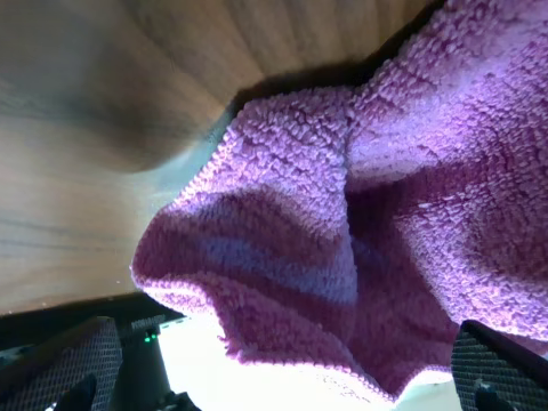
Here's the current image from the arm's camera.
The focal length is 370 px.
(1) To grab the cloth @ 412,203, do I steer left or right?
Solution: Right, no doubt.
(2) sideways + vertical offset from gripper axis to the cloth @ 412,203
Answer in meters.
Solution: It's 0.040 meters to the right and 0.024 meters up in the gripper's frame.
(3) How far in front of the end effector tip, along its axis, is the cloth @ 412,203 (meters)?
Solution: 0.031 meters in the pointing direction.
